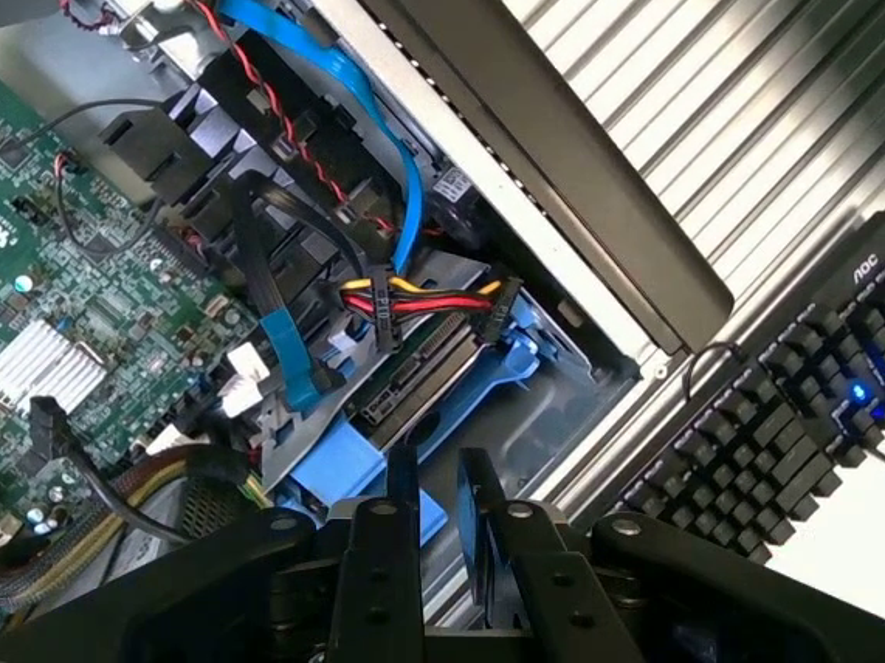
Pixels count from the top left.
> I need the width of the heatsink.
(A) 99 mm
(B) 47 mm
(B) 47 mm
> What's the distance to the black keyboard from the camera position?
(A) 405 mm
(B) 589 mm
(A) 405 mm
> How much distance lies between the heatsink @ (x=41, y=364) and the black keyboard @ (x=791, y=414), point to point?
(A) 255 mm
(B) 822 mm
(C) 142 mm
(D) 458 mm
(D) 458 mm
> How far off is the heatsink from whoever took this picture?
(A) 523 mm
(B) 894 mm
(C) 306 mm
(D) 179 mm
(C) 306 mm
